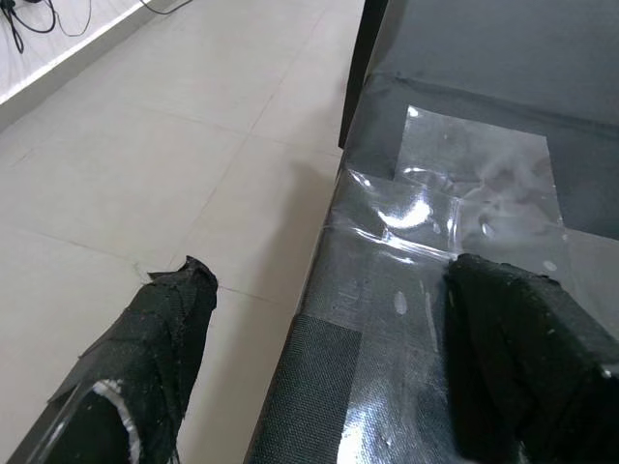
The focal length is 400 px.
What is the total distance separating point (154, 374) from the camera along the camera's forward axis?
0.066 meters

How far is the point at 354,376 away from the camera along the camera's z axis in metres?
0.105

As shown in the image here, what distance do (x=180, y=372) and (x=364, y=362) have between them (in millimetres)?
51

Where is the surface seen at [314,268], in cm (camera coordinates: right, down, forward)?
(0.1, 1.1, 12.9)

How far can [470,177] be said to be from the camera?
14.4cm

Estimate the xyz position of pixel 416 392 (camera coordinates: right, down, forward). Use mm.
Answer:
(27, 41, 101)

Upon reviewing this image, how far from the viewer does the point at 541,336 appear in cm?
6.9

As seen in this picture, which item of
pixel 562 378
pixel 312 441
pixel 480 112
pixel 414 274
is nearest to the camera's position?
pixel 562 378

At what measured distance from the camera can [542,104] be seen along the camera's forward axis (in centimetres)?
19.0

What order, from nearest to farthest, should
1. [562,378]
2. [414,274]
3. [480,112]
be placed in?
[562,378] → [414,274] → [480,112]

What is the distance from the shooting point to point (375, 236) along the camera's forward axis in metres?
0.133

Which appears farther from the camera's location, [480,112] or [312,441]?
[480,112]

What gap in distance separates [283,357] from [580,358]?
0.073m

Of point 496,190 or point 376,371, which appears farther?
point 496,190

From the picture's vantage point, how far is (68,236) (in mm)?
939

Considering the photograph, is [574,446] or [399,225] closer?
[574,446]

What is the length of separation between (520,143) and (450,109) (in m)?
0.032

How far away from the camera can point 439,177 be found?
0.145 m

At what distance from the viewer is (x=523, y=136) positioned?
163 mm

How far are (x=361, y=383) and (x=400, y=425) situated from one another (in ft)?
0.045

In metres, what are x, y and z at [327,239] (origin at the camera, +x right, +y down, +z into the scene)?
(0.005, 0.002, 0.134)

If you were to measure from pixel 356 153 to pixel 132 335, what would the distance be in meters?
0.118

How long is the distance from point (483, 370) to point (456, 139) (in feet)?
0.325
